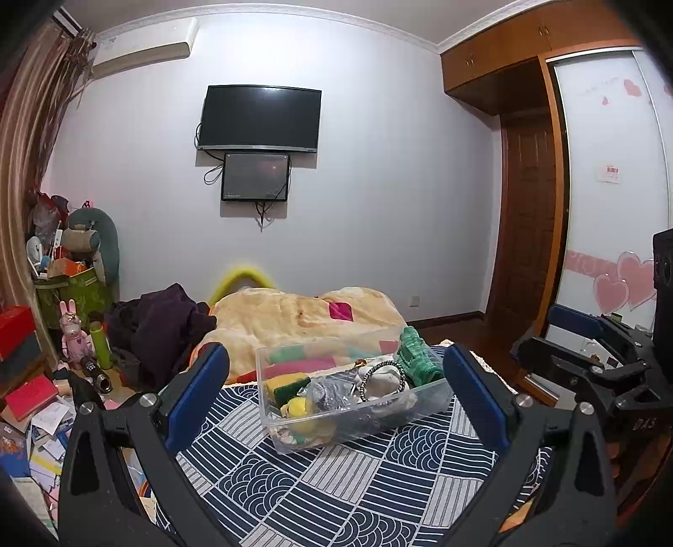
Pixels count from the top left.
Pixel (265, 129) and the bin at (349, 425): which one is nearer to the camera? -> the bin at (349, 425)
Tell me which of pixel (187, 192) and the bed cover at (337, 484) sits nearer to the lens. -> the bed cover at (337, 484)
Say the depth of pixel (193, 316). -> roughly 2.3 feet
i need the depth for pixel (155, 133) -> roughly 3.8 feet
